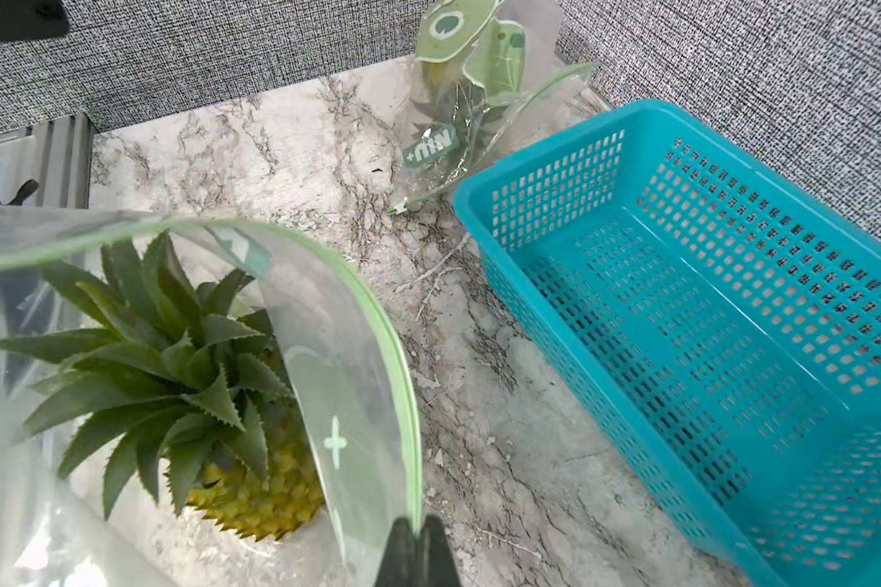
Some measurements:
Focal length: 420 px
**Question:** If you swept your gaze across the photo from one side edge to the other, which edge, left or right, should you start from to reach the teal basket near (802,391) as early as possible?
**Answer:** right

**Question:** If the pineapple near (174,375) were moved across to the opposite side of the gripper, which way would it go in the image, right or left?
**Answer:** right

